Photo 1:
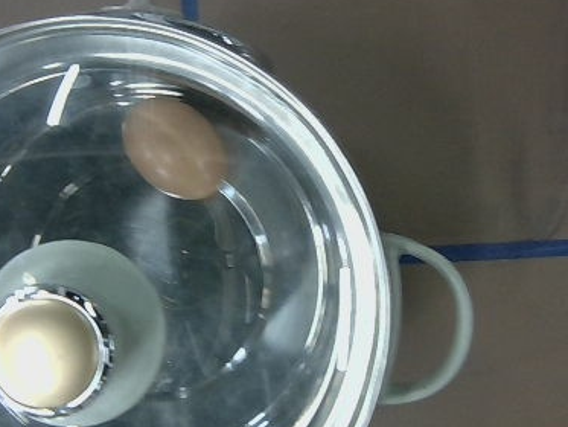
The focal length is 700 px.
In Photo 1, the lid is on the left.
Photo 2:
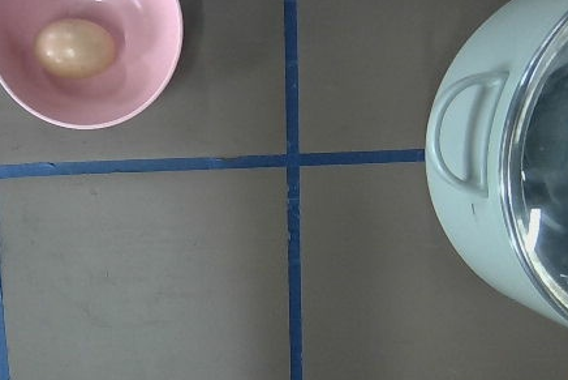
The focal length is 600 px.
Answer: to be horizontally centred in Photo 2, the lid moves left.
